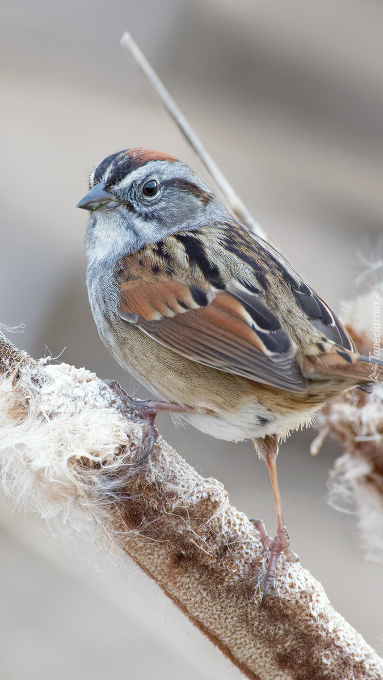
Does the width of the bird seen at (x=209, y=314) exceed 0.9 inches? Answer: yes
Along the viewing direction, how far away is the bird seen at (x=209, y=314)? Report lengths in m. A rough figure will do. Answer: 0.13
